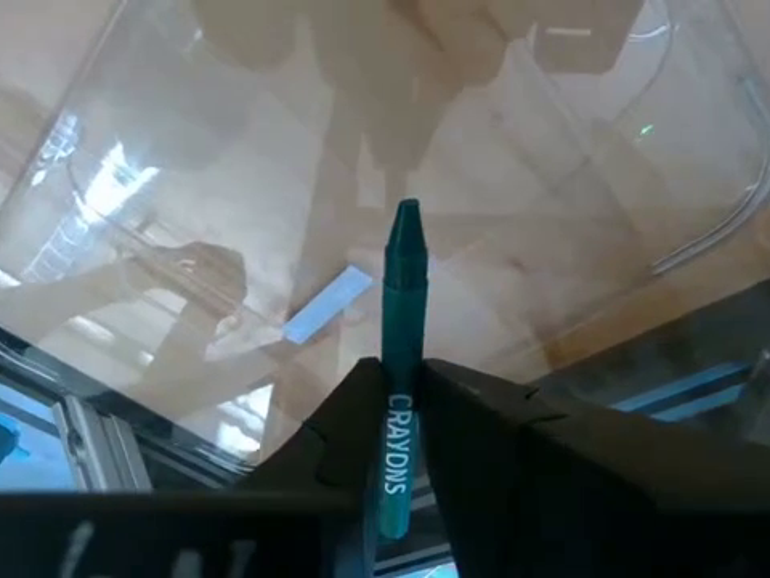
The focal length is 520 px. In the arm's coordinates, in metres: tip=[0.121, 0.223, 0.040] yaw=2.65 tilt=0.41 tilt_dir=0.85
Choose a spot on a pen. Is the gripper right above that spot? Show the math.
Pen: pixel (403, 302)
Going straight down, the gripper lands at: (407, 373)
Error right in the picture ≈ -0.002 m
Error up in the picture ≈ 0.021 m
Picture right, in the arm's axes = (cos(yaw), sin(yaw)) = (cos(2.65), sin(2.65)) = (-0.882, 0.472)
Picture up, in the arm's axes = (-sin(yaw), cos(yaw)) = (-0.472, -0.882)
Move = error right × picture right + error up × picture up = -0.002 × (-0.882, 0.472) + 0.021 × (-0.472, -0.882) = (-0.008, -0.019) m
Goal = tip + move = (0.121, 0.223) + (-0.008, -0.019) = (0.113, 0.204) m
Length of the move = √((-0.008)² + (-0.019)²) = 0.021 m
Lined up (within 0.02 m)? 0.021 ≥ 0.02, so no
